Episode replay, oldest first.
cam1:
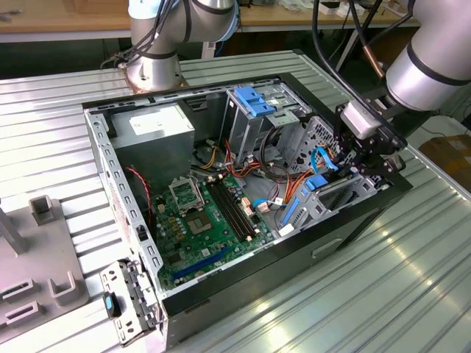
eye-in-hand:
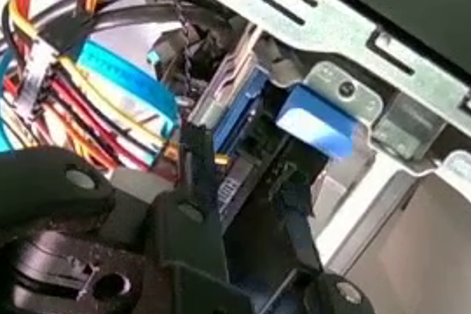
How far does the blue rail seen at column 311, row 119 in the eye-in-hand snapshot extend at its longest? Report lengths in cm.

1.7

